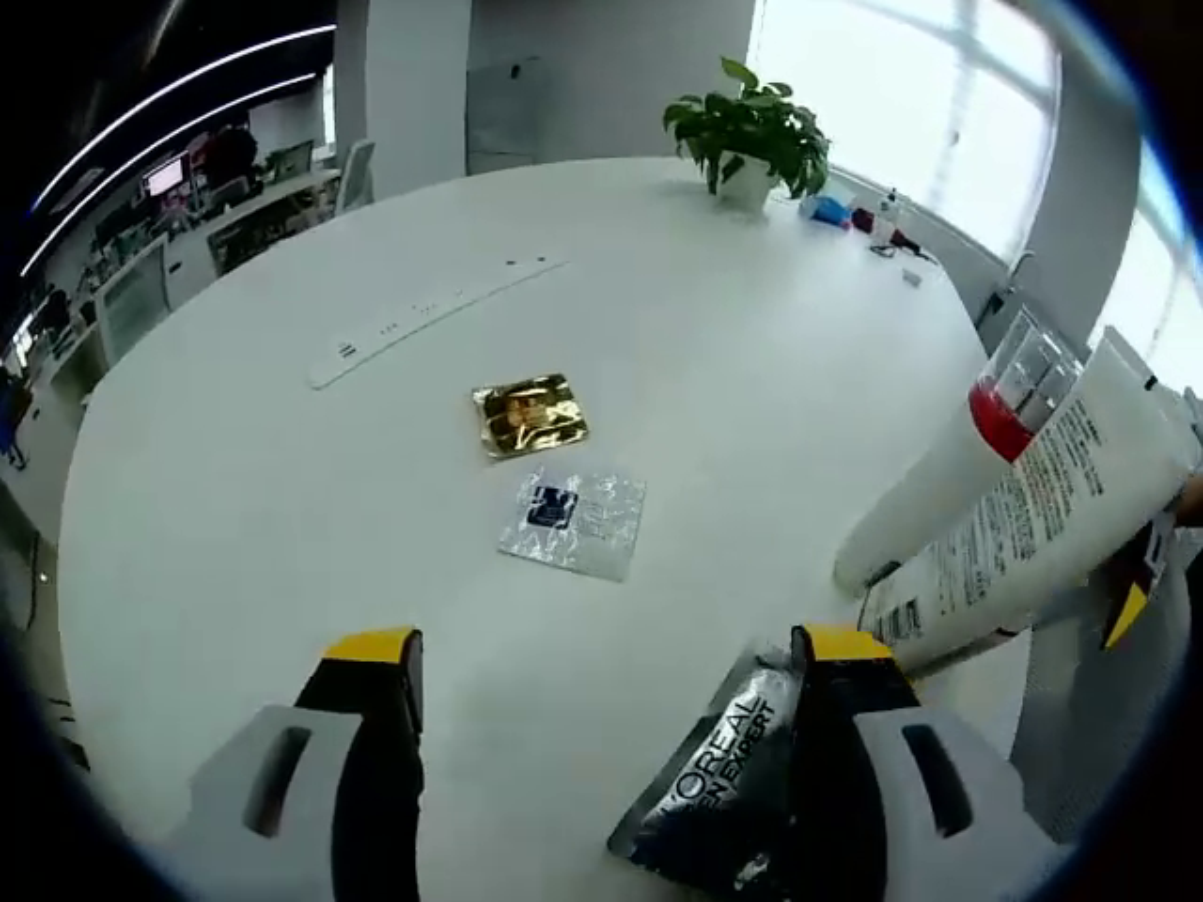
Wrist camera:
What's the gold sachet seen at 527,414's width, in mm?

I'd put it at 63 millimetres.

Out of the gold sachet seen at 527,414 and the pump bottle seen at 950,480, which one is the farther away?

The gold sachet, I'd say.

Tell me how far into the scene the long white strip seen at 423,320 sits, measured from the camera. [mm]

Depth: 310 millimetres.

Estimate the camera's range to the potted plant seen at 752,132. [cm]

It's roughly 55.5 centimetres from the lens.

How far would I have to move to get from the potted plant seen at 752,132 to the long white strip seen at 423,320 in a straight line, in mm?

Approximately 718 millimetres.

